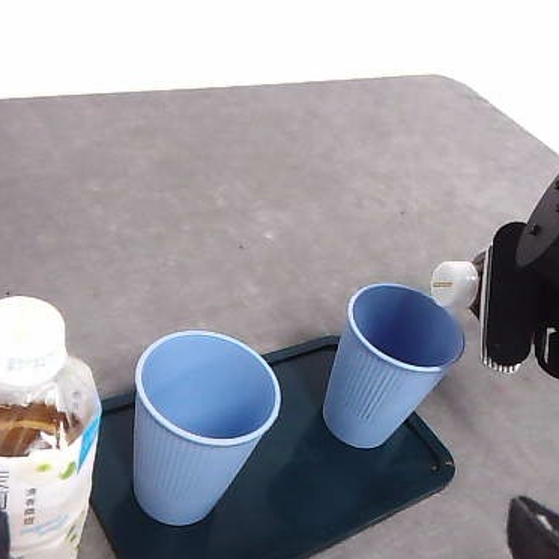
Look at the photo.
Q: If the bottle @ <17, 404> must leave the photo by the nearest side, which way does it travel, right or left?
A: left
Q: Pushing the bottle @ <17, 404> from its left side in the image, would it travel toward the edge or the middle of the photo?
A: the middle
